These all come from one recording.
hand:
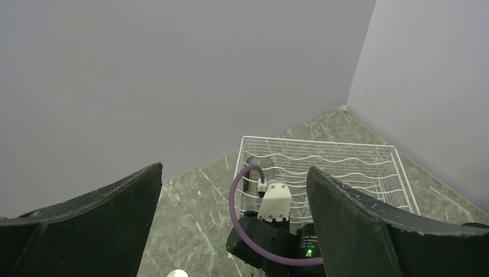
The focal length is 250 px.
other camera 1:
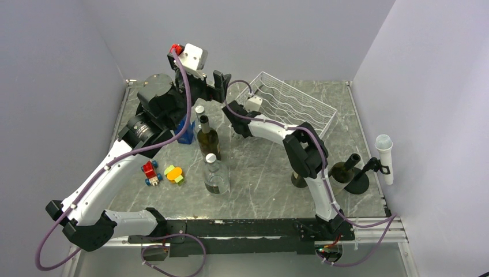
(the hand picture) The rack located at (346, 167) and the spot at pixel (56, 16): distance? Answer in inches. 28.7
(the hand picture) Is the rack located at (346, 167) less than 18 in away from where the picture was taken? Nope
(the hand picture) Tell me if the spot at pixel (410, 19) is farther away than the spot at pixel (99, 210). Yep
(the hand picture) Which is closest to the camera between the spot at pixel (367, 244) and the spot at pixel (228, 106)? spot at pixel (367, 244)
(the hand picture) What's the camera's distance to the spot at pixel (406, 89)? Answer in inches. 28.3
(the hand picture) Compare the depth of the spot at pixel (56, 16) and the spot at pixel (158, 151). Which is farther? spot at pixel (158, 151)
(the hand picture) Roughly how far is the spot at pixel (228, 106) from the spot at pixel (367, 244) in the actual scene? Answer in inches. 24.9
